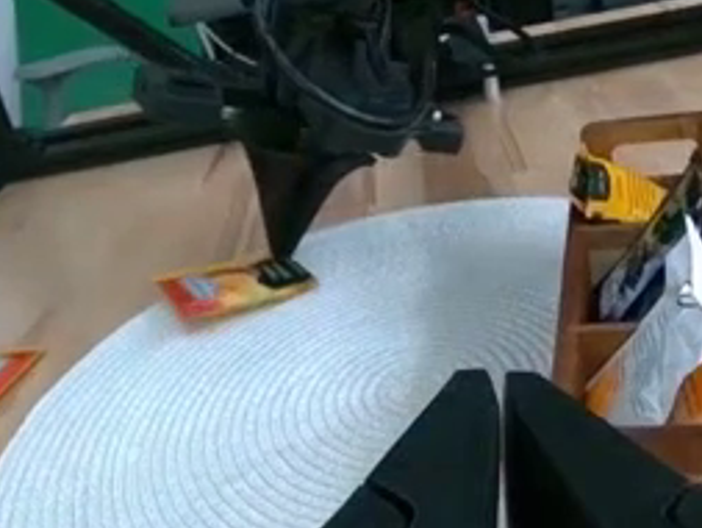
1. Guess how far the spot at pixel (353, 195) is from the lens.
60.3 cm
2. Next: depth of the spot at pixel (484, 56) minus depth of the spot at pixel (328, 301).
26.2 cm
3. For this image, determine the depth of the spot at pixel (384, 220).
55.0 cm
